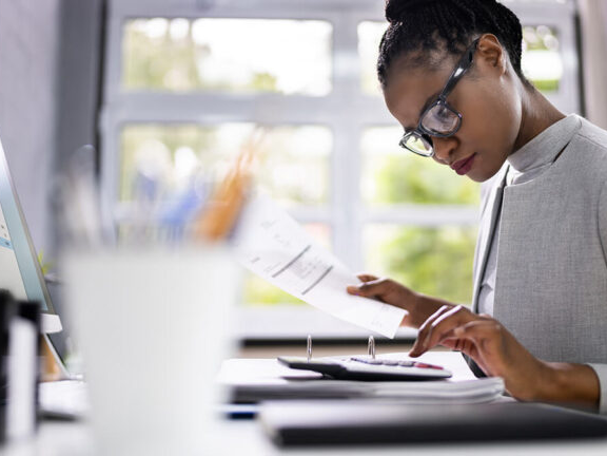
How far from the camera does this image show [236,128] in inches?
126

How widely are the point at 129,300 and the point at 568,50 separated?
347 centimetres

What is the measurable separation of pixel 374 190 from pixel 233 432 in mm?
2822

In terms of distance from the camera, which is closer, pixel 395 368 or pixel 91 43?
pixel 395 368

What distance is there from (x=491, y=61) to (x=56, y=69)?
260 cm

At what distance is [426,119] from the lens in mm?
1066

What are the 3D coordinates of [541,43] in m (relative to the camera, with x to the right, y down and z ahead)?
(1.30, -1.00, 3.32)

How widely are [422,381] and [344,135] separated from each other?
2663 mm

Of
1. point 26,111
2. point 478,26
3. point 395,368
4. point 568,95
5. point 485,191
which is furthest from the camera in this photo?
point 568,95

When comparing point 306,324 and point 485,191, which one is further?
point 306,324

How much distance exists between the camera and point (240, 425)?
1.33ft

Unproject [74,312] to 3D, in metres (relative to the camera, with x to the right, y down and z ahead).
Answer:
(-0.11, 0.04, 0.31)

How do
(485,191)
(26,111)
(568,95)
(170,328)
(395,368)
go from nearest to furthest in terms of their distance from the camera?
(170,328)
(395,368)
(485,191)
(26,111)
(568,95)

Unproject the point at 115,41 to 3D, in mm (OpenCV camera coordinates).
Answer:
(-967, -957, 3230)

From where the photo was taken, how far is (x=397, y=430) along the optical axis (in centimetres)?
32

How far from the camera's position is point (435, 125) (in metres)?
1.07

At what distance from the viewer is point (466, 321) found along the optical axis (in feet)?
2.30

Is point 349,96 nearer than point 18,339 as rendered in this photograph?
No

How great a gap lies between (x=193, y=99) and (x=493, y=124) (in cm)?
234

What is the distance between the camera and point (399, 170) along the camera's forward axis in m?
3.14

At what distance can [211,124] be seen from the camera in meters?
3.18

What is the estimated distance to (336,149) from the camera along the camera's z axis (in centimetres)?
316

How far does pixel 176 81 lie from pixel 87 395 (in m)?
3.07
